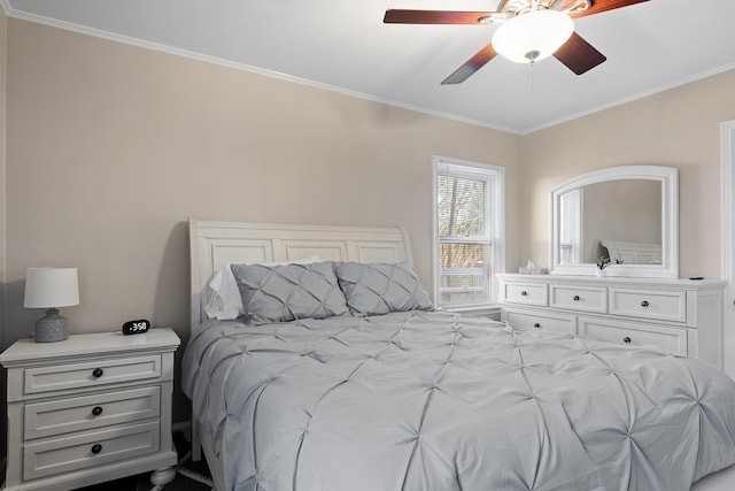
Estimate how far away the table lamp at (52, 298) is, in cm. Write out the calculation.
Endpoints: (51, 267), (51, 342)
Real size ~ 37.5 cm
Size in the image = 342 - 267 = 75 px
Focal length ~ 420 px
Distance from the camera = focal length * real size / size in the image = 420 * 37.5 / 75 = 210.0 cm
